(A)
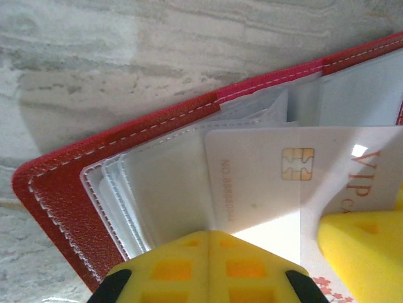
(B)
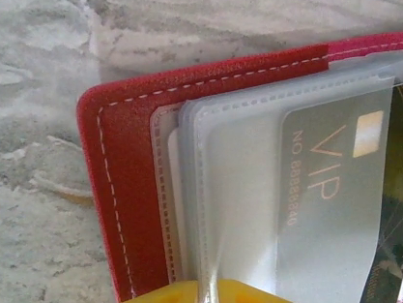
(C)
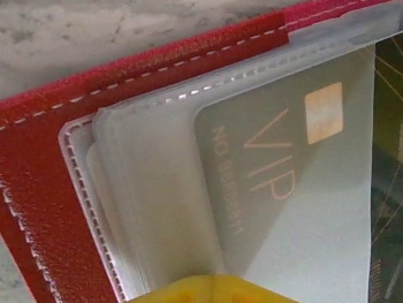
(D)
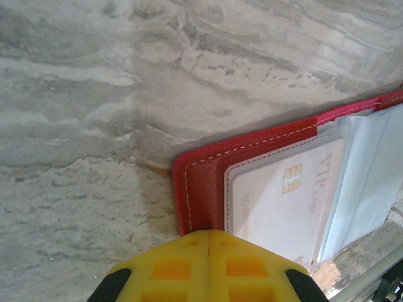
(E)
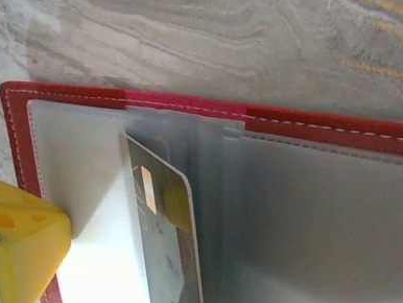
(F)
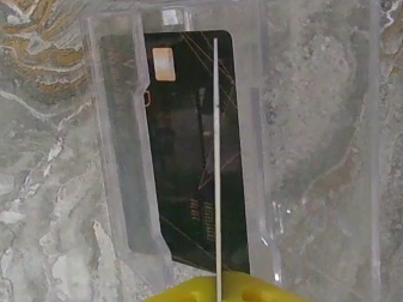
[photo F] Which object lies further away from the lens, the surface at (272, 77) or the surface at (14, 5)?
the surface at (272, 77)
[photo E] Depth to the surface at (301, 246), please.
107 mm
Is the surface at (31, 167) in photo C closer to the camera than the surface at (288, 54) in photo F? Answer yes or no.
yes
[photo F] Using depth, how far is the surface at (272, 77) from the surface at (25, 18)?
98 mm
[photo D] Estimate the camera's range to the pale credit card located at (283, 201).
100 mm
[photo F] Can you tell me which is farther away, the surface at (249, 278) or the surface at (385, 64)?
the surface at (385, 64)
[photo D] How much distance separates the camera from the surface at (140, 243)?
81 mm
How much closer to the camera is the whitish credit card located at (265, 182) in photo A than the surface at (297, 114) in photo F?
118 mm
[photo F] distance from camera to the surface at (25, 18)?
166 mm
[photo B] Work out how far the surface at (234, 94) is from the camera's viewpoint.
76 mm
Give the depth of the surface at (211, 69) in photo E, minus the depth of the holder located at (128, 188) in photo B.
32 mm
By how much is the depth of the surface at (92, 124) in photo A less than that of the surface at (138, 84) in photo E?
58 mm
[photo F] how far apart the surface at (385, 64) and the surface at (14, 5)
152 mm
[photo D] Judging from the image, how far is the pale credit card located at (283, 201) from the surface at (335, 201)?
43 mm
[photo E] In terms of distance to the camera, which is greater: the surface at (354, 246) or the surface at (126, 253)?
the surface at (126, 253)
